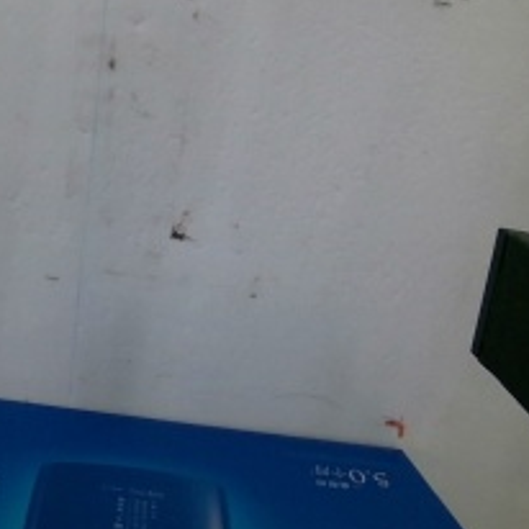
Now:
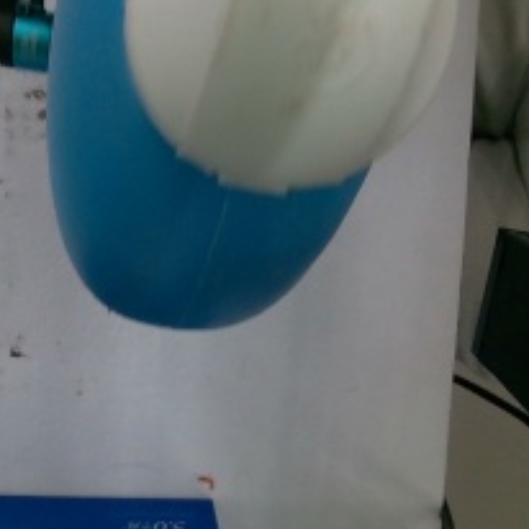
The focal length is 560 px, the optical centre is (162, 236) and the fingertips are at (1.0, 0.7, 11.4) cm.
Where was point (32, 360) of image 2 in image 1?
[197, 246]
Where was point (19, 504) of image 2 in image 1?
[161, 430]
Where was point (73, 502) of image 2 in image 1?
[230, 434]
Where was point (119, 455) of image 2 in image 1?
[291, 382]
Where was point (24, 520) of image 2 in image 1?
[177, 448]
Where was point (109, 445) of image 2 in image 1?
[279, 368]
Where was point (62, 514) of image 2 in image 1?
[225, 447]
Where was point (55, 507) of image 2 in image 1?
[210, 437]
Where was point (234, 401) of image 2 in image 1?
[448, 329]
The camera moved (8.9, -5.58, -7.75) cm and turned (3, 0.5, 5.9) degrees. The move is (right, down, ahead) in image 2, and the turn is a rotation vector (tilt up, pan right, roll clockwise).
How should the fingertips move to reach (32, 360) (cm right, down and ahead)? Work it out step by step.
Same point in image 1: (197, 246)
Lens distortion: small
With the camera's turn undone = (197, 246) rotated by (-3, -0.5, -5.9) degrees = (195, 272)
Shift in x = 195 - 32 = 163 px
Pixels from centre = 195 - 162 = 33 px
Depth = (focal length * move right - pixels from centre * move ahead) / shift = (560 * 8.9 - 33 * (-7.75)) / 163 = (4984 - (-255.75)) / 163 = 5239.75 / 163 = 32.1 cm
Right of the camera = (x - centre x) * depth / focal length = (32 - 162) * 32.1 / 560 = -7.5 cm
Down from the camera = (y - centre y) * depth / focal length = (360 - 236) * 32.1 / 560 = 7.1 cm
Offset = (right, down, depth) - fingertips = (-7.5, 7.1, 32.1) - (1.0, 0.7, 11.4) = (-8.5, 6.4, 20.7) cm
Would closing now pinch that exact spot? no
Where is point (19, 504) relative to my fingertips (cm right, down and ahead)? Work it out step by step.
Same point in image 1: (161, 430)
Lens distortion: small
With the camera's turn undone = (161, 430) rotated by (-3, -0.5, -5.9) degrees = (178, 463)
Shift in x = 178 - 19 = 159 px
Pixels from centre = 178 - 162 = 16 px
Depth = (focal length * move right - pixels from centre * move ahead) / shift = (560 * 8.9 - 16 * (-7.75)) / 159 = (4984 - (-124)) / 159 = 5108 / 159 = 32.1 cm
Right of the camera ~ -8.3 cm
Down from the camera ~ 15.5 cm
Offset = (right, down, depth) - fingertips = (-8.3, 15.5, 32.1) - (1.0, 0.7, 11.4) = (-9.3, 14.8, 20.7) cm
Would closing now pinch that exact spot? no
